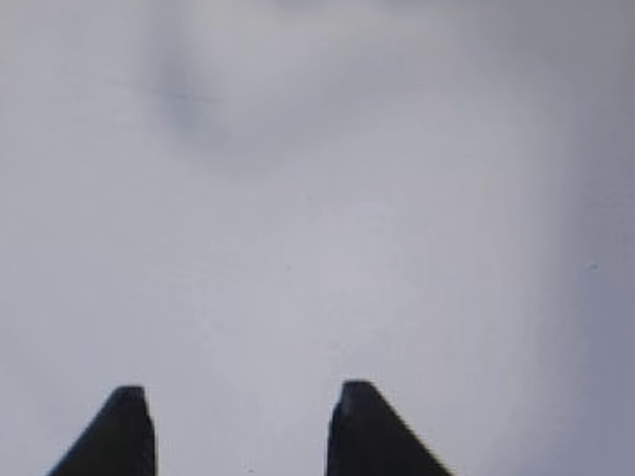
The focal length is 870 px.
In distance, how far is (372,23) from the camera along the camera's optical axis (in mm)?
264

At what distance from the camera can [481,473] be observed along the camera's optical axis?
0.980ft

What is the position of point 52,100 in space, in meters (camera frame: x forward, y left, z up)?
(0.275, 0.085, 0.044)

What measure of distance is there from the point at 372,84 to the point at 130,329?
0.377ft

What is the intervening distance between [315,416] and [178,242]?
0.247 ft

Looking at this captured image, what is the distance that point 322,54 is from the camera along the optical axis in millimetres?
267

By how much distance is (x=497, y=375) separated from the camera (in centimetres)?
29.0

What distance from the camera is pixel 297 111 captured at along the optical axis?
0.271 m

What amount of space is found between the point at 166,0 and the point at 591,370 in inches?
6.97

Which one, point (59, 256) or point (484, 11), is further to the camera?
point (59, 256)

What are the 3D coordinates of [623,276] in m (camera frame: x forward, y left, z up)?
(0.279, -0.094, -0.012)

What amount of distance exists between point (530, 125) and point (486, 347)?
7.2cm

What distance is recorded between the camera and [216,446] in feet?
0.992

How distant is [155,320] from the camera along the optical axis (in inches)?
11.49

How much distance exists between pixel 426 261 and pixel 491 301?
0.024 metres

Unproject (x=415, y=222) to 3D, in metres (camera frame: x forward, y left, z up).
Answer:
(0.278, -0.031, 0.005)

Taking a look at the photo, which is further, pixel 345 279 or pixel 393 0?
pixel 345 279

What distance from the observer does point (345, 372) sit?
29.3 cm

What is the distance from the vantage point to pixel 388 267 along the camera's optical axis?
283 mm

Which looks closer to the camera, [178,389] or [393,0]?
[393,0]

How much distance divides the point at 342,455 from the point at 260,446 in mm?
202
